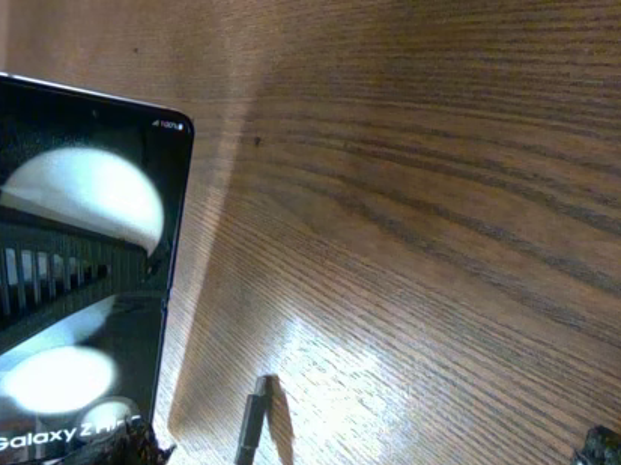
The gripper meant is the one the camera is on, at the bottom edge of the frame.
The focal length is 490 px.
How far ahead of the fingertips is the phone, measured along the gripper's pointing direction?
10.5 centimetres
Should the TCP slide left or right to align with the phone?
Left
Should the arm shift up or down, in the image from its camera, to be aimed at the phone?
Up
